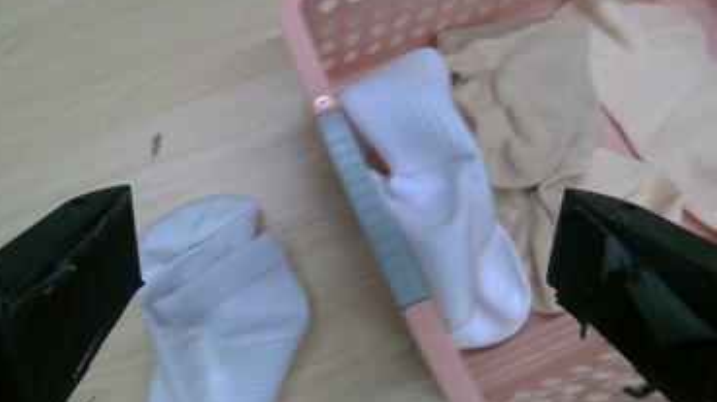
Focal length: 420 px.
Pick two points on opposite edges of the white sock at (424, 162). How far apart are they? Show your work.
True span ~ 14.1 cm
Edges: (386, 66), (497, 340)
Span in the image = sqrt((497 - 386)**2 + (340 - 66)**2) = 296 px
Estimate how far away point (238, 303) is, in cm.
21.3
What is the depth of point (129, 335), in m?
0.225
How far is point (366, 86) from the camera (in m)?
0.190
